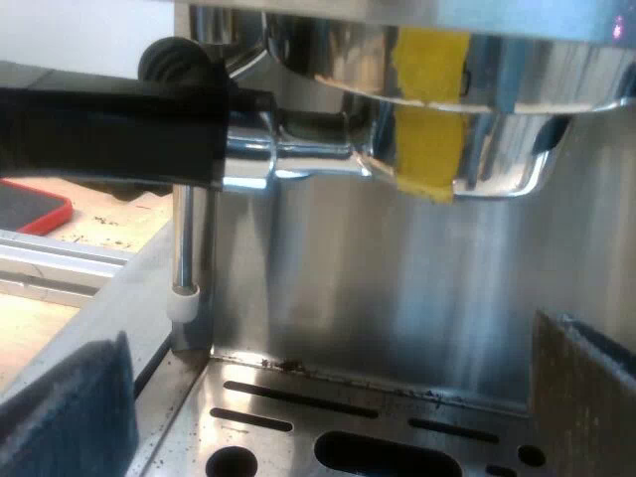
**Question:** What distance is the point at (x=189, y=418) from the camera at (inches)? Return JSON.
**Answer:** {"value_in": 9.5}

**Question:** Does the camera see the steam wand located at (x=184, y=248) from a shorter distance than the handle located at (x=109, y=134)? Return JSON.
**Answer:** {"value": false}

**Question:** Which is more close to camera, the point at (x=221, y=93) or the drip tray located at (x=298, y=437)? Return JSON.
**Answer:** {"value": "point at (x=221, y=93)"}

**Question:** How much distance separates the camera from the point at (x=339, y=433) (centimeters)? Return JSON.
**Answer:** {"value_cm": 24.0}

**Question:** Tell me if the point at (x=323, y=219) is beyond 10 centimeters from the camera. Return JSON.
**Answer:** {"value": true}

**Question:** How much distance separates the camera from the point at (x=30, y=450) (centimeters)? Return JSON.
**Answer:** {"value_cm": 6.8}

